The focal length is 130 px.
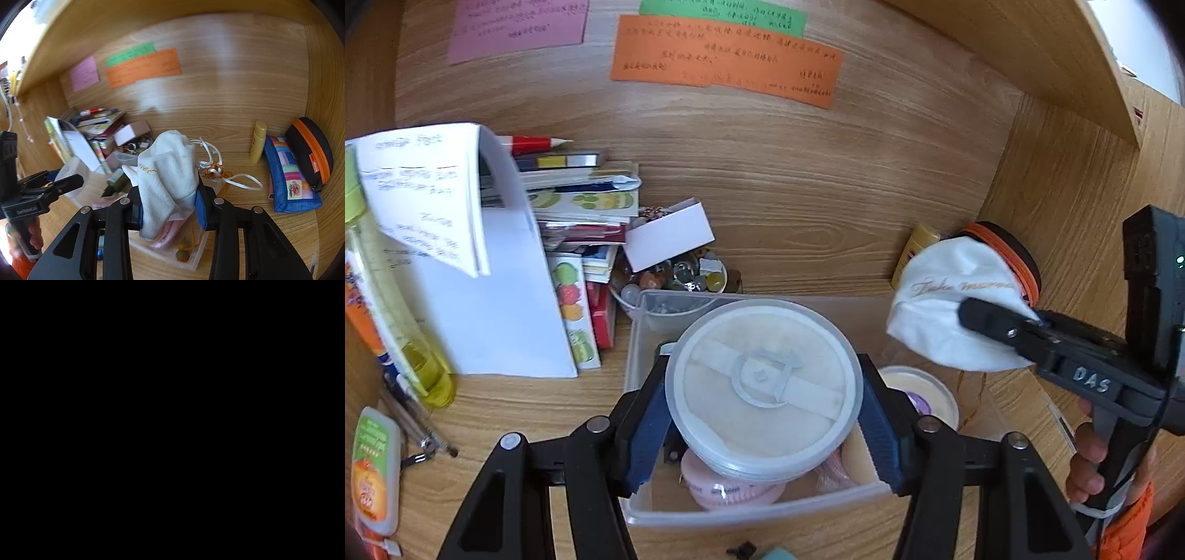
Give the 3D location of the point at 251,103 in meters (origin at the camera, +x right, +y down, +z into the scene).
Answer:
(0.183, -0.088, 0.250)

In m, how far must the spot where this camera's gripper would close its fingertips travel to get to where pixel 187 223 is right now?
0.14

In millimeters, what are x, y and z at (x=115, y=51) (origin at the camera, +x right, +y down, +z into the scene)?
(-141, -235, 259)

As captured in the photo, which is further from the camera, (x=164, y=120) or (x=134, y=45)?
(x=164, y=120)

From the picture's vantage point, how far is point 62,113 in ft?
1.29

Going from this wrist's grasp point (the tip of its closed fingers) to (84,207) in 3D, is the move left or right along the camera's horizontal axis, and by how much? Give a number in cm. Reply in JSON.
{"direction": "left", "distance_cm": 5.5}

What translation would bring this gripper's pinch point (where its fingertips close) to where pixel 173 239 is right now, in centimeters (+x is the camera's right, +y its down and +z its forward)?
(0.5, 12.7, 5.1)

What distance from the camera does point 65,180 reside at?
0.12 meters

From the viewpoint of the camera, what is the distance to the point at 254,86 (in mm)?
227

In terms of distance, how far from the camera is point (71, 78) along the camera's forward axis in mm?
339

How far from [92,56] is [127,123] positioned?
24.4 cm

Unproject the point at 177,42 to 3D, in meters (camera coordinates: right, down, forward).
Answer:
(0.015, -0.210, 0.221)

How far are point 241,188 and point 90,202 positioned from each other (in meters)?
0.36

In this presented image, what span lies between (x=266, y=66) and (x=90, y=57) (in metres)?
0.46

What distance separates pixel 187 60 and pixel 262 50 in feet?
0.54

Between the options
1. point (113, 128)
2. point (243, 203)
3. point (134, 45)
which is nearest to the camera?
point (243, 203)

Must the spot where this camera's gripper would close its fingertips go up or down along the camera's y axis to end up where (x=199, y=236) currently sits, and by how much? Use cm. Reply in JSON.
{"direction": "down", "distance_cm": 12.2}

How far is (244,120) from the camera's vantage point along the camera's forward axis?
0.913 feet

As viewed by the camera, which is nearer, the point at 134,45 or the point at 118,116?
the point at 134,45

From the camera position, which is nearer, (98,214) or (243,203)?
(98,214)

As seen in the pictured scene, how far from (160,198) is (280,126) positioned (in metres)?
0.34

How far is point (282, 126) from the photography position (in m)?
0.24

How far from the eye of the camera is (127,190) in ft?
0.94

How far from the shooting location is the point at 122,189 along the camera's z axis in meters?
0.28

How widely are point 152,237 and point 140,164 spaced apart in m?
0.05

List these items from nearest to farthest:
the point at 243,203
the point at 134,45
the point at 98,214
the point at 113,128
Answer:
the point at 98,214, the point at 243,203, the point at 134,45, the point at 113,128

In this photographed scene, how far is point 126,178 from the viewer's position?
28.8 cm
